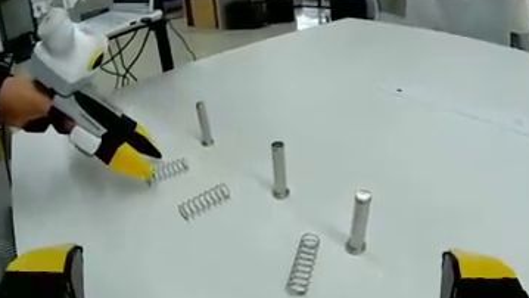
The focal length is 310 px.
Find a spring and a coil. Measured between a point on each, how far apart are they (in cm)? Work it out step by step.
Spring: at (218, 193), depth ≈ 31.0 cm
Coil: at (176, 167), depth ≈ 36.1 cm
Offset across the image ≈ 6.1 cm
Depth offset = 36.1 - 31.0 = 5.1 cm
Total distance = sqrt(offset across the image^2 + depth offset^2) = sqrt(6.1^2 + 5.1^2) = 8.0 cm
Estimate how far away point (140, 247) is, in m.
0.249
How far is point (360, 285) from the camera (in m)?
0.197
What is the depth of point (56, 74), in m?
0.261
